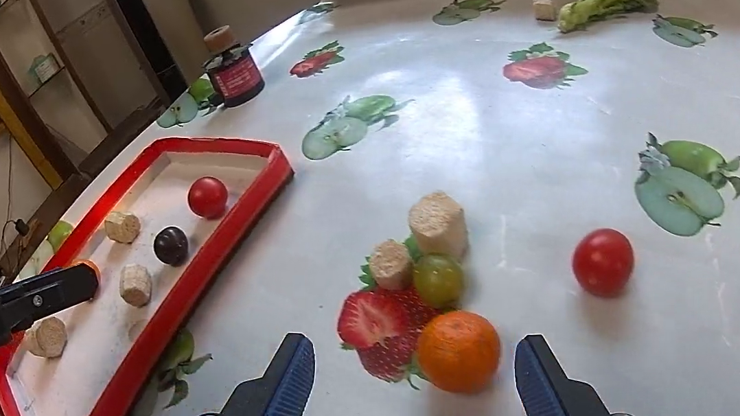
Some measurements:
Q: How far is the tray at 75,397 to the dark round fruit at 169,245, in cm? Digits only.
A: 14.2
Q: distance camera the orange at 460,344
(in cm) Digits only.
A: 16.5
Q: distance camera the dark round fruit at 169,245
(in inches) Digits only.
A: 10.7
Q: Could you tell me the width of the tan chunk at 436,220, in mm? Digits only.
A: 28
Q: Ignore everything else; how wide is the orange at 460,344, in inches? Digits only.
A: 1.4
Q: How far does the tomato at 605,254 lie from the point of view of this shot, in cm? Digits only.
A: 18.1
